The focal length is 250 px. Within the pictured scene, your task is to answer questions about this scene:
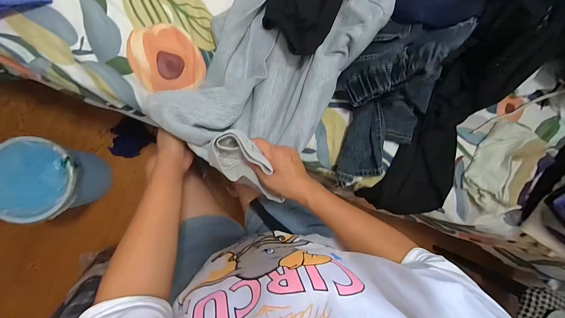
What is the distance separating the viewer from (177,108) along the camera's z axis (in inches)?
16.39

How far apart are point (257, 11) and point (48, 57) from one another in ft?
1.424

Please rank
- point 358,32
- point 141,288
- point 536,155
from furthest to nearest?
point 536,155
point 358,32
point 141,288

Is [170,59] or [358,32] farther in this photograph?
[170,59]

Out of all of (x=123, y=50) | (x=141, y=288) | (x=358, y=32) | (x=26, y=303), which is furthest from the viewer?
(x=26, y=303)

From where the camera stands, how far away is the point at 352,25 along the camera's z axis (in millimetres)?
467

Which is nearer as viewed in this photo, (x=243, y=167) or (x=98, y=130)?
(x=243, y=167)

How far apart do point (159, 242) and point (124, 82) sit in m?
0.362

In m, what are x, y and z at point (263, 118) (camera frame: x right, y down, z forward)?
(-0.035, -0.076, 0.458)

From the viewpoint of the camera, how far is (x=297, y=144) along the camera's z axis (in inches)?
17.77

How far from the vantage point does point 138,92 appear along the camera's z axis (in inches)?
20.86

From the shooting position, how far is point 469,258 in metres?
1.021

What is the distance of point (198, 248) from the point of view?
51.6 centimetres

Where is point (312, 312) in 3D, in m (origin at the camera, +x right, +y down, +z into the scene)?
(0.027, 0.136, 0.219)

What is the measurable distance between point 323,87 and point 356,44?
10.9 centimetres

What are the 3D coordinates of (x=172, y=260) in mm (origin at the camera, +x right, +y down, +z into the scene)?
(-167, 154, 374)

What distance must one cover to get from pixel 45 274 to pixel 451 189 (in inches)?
52.64

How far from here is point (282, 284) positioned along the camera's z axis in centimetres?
24.2

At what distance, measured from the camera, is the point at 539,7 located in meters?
0.425

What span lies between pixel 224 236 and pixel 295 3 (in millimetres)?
479

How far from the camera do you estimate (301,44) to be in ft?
1.442

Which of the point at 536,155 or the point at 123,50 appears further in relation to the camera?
the point at 536,155

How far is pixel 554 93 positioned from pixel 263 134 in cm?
71.9
